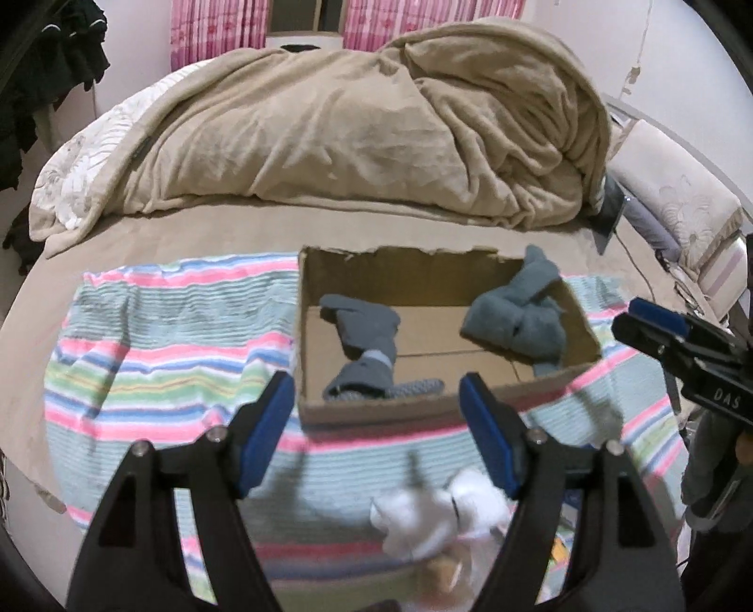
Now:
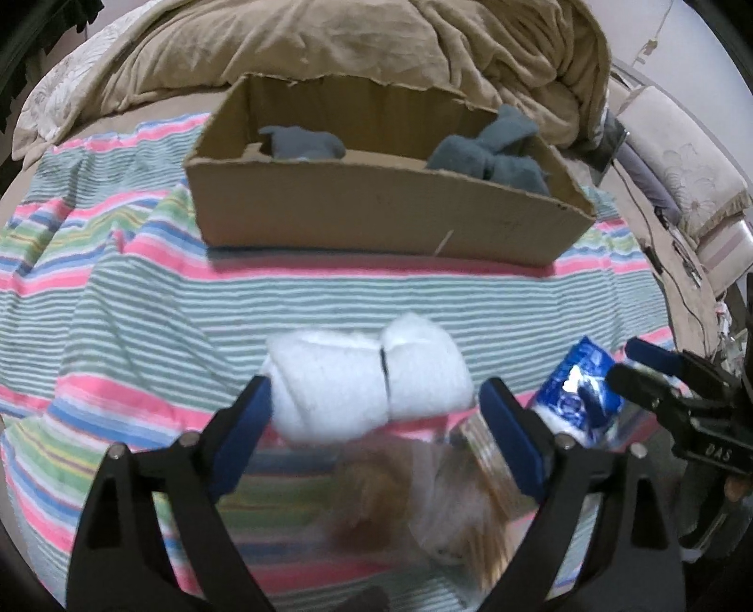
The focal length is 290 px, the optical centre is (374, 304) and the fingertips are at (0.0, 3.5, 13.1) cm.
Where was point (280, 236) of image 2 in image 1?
[366, 418]
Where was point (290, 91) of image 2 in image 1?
[346, 264]
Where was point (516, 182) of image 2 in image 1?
[539, 337]
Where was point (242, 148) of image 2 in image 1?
[305, 311]
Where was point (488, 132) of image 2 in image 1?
[517, 282]
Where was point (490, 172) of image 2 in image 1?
[518, 328]
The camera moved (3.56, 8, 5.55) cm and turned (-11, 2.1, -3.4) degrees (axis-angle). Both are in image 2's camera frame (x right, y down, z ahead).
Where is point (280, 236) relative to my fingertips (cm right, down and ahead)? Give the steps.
Match in image 1: (366, 418)
Lens distortion: too large to triangulate
Depth ≈ 15.2 cm
Right of the camera ≈ -5.2 cm
Down from the camera ≈ -3.8 cm
From the fingertips = (right, down, depth) - fingertips = (-5.2, -3.8, 15.2) - (0.0, 3.5, 13.1) = (-5.2, -7.3, 2.1) cm
Is that point where the fingertips would close? no
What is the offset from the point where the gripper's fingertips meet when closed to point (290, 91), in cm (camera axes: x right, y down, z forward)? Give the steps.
Match in image 1: (346, 264)
Lens distortion: too large to triangulate
Depth ≈ 16.6 cm
Right of the camera ≈ -6.3 cm
Down from the camera ≈ -15.9 cm
From the fingertips = (right, down, depth) - fingertips = (-6.3, -15.9, 16.6) - (0.0, 3.5, 13.1) = (-6.3, -19.4, 3.5) cm
Is that point where the fingertips would close? no
